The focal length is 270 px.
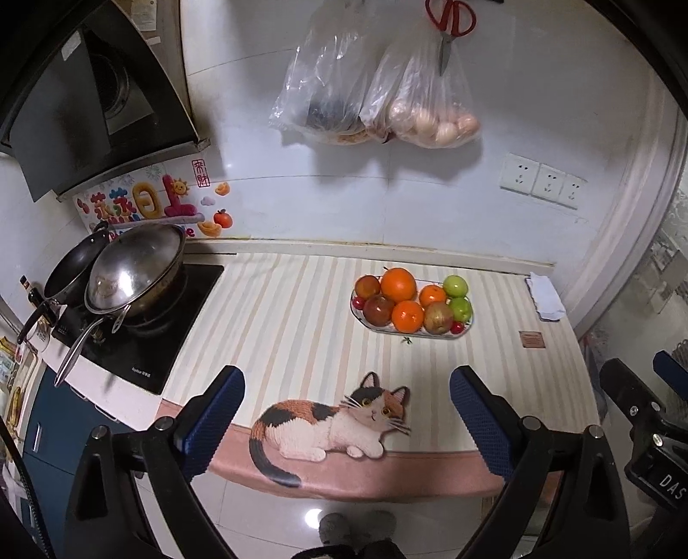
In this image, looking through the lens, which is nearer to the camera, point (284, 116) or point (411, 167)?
point (284, 116)

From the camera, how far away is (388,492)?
324 millimetres

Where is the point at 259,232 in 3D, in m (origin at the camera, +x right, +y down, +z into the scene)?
(-0.236, -0.163, 0.682)

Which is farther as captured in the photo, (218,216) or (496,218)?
(218,216)

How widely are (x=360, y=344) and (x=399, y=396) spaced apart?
133 millimetres

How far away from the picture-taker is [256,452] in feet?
1.212

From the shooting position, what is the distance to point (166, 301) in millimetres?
502

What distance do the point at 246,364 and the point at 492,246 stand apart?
667 millimetres

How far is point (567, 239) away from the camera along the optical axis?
552 millimetres

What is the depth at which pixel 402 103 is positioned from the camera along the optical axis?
1.115 feet

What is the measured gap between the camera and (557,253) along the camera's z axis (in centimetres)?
59.5

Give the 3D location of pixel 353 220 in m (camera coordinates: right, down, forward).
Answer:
(0.017, -0.175, 0.629)

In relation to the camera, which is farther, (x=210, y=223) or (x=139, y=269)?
(x=210, y=223)

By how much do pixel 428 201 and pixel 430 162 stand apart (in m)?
0.099

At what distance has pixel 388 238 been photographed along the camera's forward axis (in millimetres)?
656

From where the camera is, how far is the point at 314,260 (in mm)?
694

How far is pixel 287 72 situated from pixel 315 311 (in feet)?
1.550
